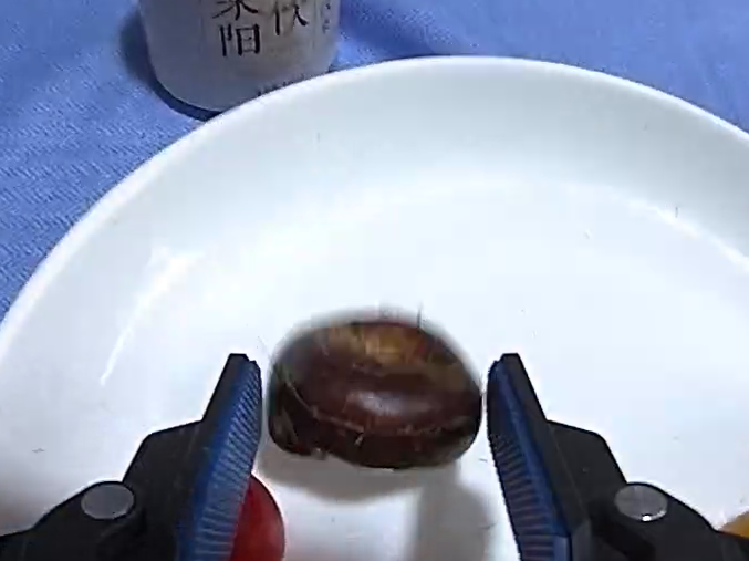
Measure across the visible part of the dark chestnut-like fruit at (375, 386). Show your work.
Physical span ~ 2.7 cm
Edges: (375, 319), (375, 467)
Apparent span = 467 - 319 = 148 px
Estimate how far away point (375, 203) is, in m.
0.18
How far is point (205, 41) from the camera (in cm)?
18.9
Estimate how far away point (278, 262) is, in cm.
16.4
